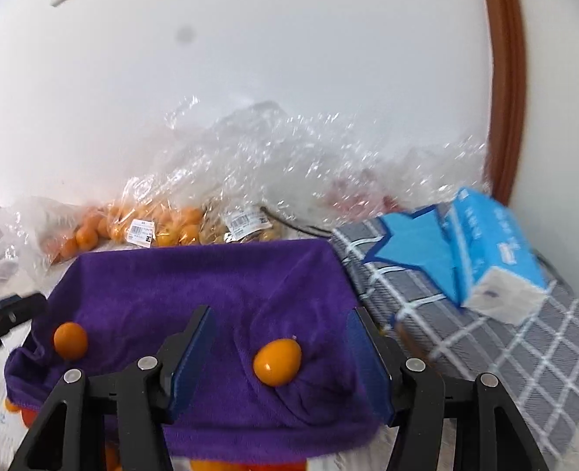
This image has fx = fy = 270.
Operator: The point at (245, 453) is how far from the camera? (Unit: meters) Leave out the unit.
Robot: 0.126
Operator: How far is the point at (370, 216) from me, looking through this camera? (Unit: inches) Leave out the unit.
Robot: 12.8
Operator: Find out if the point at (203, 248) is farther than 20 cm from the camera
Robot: Yep.
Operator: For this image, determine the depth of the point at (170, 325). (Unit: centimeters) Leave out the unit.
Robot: 23.4
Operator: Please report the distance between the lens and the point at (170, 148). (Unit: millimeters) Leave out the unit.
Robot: 382
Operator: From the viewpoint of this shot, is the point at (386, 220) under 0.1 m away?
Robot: Nope.
